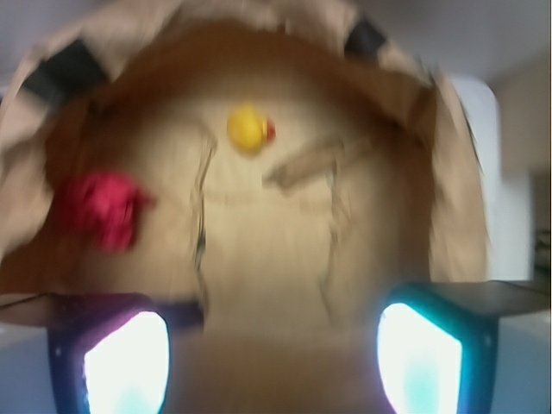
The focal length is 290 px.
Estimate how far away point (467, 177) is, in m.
0.117
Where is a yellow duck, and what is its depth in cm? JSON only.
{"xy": [252, 129], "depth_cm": 20.5}
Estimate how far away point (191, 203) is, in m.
0.221
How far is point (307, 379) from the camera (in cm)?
21.7
